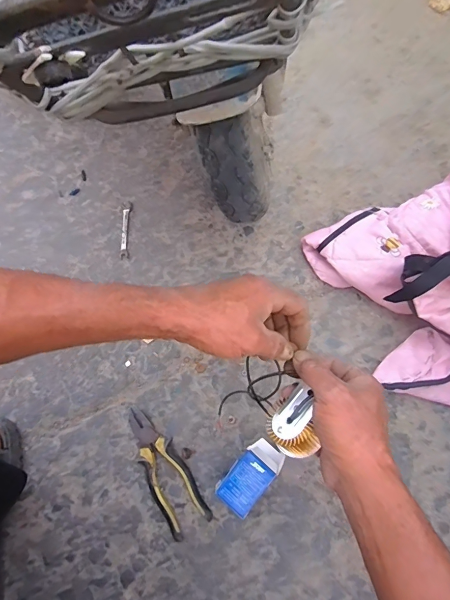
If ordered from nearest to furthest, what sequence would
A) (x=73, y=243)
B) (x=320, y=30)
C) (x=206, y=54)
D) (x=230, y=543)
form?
(x=206, y=54)
(x=230, y=543)
(x=73, y=243)
(x=320, y=30)

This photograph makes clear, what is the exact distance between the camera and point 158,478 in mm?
566

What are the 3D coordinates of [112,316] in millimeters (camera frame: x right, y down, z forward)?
(-87, 13, 300)

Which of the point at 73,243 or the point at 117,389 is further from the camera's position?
the point at 73,243

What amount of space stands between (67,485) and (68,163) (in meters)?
0.595

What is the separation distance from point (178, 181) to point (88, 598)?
69.0 centimetres

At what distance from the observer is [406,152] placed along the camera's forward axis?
0.784 m

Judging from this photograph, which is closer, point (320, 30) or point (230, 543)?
point (230, 543)

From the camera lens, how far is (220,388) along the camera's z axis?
24.32 inches

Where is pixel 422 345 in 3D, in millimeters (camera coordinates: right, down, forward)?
(316, 72, 616)

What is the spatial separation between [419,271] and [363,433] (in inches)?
13.04

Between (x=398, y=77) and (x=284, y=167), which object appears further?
(x=398, y=77)

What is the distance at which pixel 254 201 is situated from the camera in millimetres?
538

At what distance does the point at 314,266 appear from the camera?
67.3cm

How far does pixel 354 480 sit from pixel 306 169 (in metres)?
0.621

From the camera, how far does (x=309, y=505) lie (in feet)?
1.845

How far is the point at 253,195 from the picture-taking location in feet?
1.741

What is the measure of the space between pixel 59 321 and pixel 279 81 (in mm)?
456

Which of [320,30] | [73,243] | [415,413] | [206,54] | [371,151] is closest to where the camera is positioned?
[206,54]

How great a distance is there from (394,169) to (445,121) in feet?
0.580

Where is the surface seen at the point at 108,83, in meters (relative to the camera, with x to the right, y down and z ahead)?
(-0.067, -0.125, 0.222)

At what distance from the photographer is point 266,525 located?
0.553m

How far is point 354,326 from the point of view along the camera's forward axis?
654 millimetres
